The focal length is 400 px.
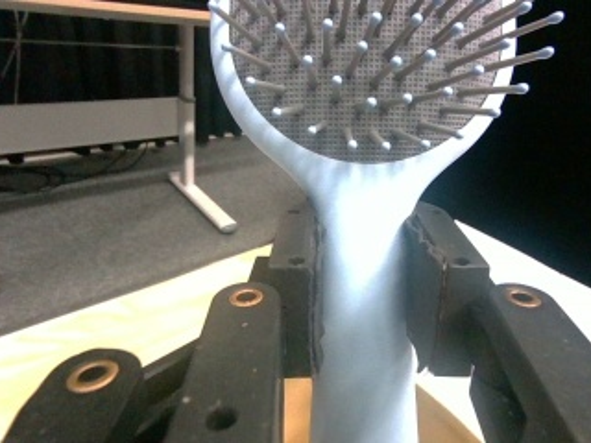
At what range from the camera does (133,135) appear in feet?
4.975

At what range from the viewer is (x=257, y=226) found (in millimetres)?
1540

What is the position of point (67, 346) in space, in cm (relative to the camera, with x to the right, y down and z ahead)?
(-15.2, 8.4, 27.8)

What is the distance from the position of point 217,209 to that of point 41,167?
77.8 centimetres

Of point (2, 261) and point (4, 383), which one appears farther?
point (2, 261)

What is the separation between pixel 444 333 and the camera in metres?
0.071

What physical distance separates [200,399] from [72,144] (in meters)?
1.587

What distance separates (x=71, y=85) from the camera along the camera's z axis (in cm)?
140.7

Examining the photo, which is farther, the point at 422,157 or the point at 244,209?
the point at 244,209

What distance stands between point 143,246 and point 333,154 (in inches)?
53.85

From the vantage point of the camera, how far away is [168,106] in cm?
152.8

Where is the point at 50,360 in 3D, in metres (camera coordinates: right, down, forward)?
(-0.157, 0.090, 0.268)

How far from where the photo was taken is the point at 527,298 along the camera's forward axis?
6.6 cm

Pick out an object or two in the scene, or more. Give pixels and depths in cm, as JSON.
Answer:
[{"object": "pale blue plastic hairbrush", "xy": [366, 277], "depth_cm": 8.6}]

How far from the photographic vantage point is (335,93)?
7.9 centimetres

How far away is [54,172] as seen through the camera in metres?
1.668

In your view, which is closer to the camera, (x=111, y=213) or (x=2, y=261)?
(x=2, y=261)

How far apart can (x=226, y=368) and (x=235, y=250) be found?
1.351 meters
